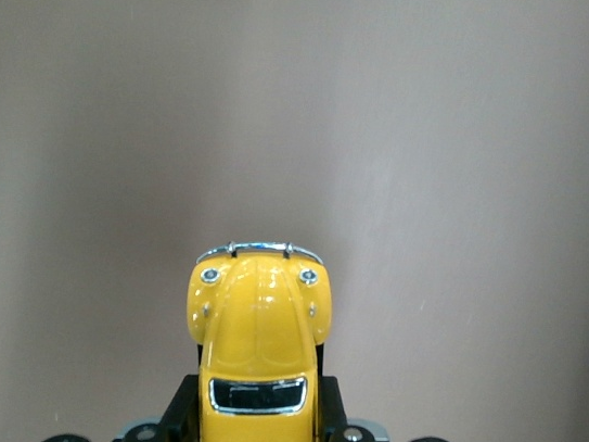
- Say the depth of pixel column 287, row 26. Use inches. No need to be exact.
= 13
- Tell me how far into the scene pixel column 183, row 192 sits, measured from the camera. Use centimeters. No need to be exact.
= 34
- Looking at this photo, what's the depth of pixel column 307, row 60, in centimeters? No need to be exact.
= 34
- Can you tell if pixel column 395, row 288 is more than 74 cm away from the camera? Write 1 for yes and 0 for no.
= 0
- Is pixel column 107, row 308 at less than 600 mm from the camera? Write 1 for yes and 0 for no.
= 1
